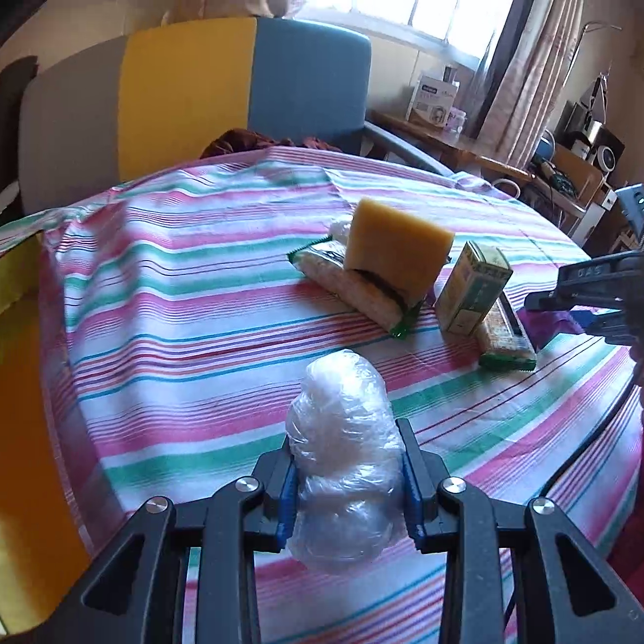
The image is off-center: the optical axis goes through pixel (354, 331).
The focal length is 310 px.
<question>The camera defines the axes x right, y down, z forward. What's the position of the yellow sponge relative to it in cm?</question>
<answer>(3.5, -6.2, 18.6)</answer>
